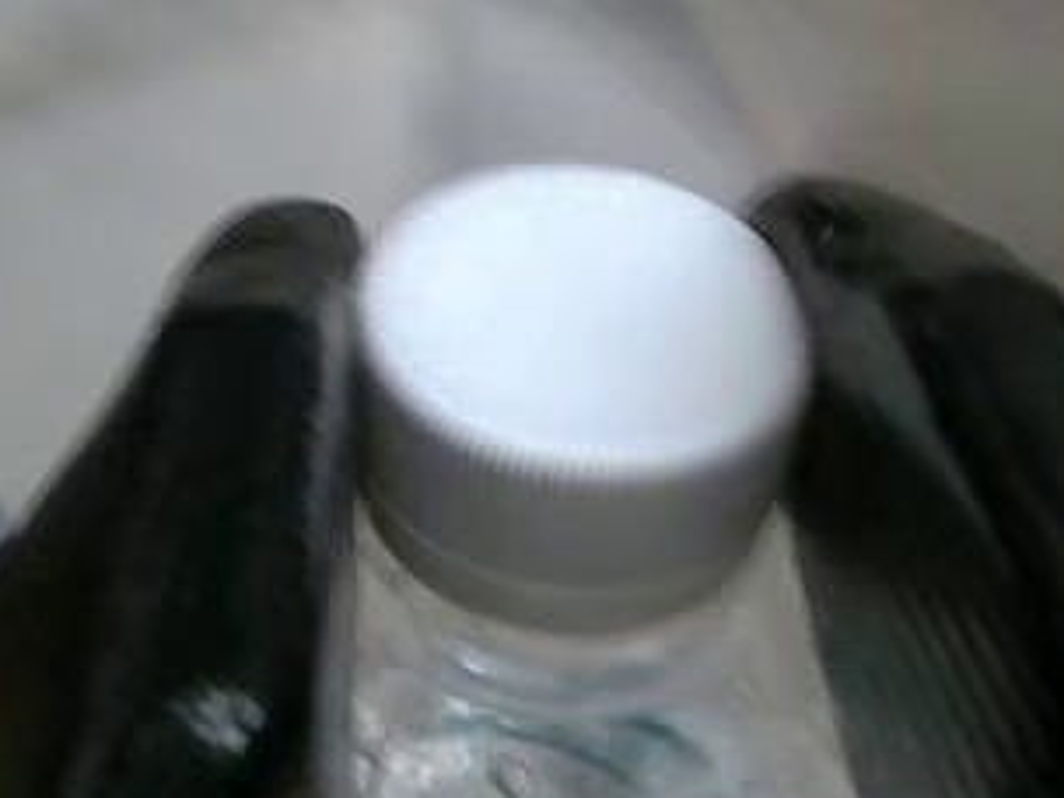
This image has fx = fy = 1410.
How wide does the white cap at pixel (582, 341) measure? Give it in m. Use a full sentence.
Answer:
A gripper closing on the white cap at pixel (582, 341) needs an opening of about 0.024 m.
What's the straight distance from the white cap at pixel (582, 341) over to the bottle at pixel (519, 642)? Give it in m. Use a full sentence.
Answer:
Taking depth into account, the white cap at pixel (582, 341) and the bottle at pixel (519, 642) are 0.022 m apart.
In this picture, how far from the camera is the bottle at pixel (519, 642)? Give it in m. Use a full sentence.
Answer:
The bottle at pixel (519, 642) lies at roughly 0.090 m from the camera.
